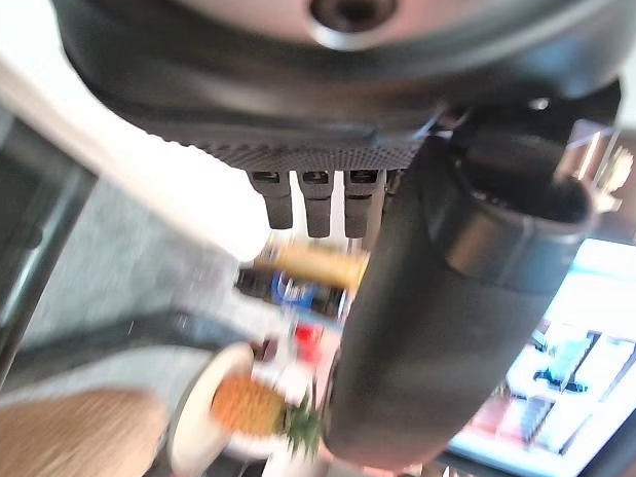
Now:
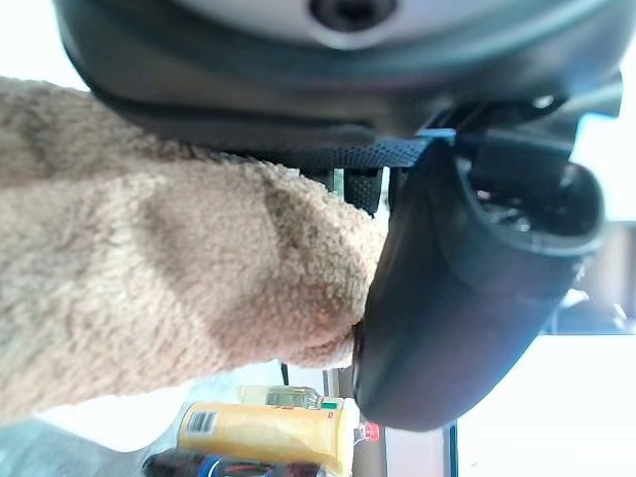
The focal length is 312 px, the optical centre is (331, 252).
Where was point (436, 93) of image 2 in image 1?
on the gripper
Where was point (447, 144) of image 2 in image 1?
on the gripper
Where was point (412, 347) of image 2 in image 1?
on the gripper
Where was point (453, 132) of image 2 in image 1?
on the gripper
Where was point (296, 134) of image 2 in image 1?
on the gripper
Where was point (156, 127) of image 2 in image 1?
on the gripper
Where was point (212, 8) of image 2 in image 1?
on the gripper
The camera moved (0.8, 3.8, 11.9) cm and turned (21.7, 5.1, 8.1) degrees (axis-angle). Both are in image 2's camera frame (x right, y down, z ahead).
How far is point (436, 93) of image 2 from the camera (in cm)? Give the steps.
Match in image 1: it moves with the camera, so can't triangulate
Depth: about 4.9 cm
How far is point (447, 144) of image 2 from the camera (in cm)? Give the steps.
Match in image 1: it moves with the camera, so can't triangulate
Depth: about 5.3 cm
